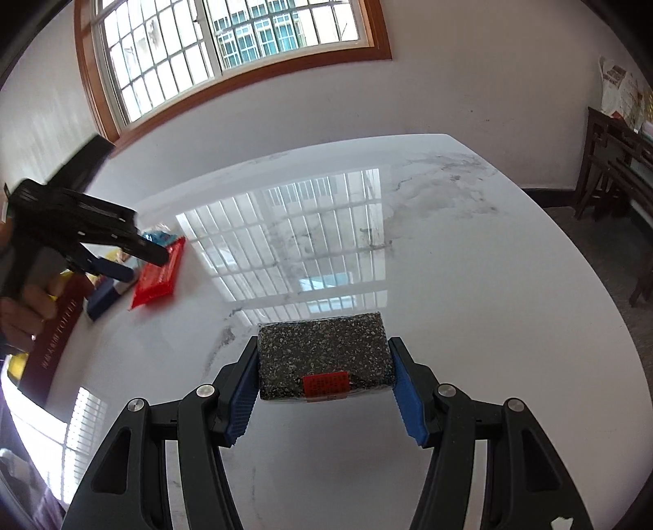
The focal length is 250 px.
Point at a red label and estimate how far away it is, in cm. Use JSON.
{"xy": [326, 385], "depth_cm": 8.8}
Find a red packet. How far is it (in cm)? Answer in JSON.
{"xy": [158, 277], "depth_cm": 22.8}
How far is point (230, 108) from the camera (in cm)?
86.1
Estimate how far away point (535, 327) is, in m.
0.125
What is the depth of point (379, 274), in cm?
19.0
